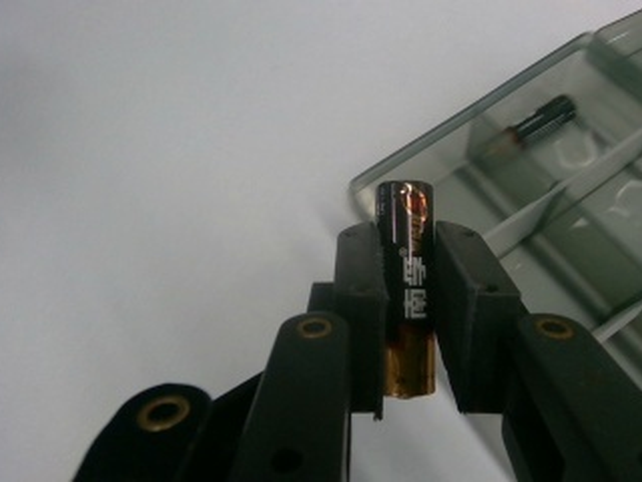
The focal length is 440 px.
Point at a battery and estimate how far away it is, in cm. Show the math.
Location: (404, 195)
Endpoints: (403, 181), (406, 396)
Apparent span = sqrt((406 - 403)^2 + (396 - 181)^2) = 215 px
True span: about 4.5 cm
Distance from the camera = focal length * true span / apparent span = 440 * 4.5 / 215 = 9.2 cm
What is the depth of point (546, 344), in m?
0.07
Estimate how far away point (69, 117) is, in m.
0.25
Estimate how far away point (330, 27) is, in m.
0.26
